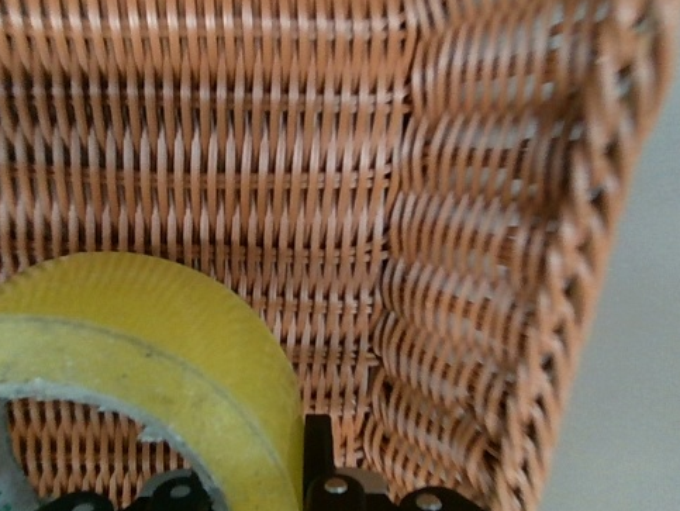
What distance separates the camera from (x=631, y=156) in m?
0.119

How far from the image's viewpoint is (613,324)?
0.208m

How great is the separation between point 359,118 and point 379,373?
0.288ft

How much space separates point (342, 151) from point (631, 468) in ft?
0.604

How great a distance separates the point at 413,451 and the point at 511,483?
0.127ft

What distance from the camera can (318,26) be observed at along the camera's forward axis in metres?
0.155

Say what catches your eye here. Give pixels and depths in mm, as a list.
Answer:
- tape [135, 328]: 105 mm

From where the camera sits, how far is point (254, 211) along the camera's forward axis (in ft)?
0.567

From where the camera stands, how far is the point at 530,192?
0.439 ft

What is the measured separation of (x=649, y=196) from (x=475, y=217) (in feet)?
0.266

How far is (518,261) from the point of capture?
138 mm

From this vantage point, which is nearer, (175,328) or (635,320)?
(175,328)

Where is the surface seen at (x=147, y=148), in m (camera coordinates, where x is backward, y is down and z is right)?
(-0.160, -0.032, -0.058)

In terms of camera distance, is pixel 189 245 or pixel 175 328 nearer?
pixel 175 328

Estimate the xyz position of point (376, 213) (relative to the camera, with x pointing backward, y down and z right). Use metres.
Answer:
(-0.177, -0.014, 0.012)

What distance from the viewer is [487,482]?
15.4 centimetres

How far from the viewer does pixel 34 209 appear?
0.162m

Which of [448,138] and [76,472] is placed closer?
[448,138]
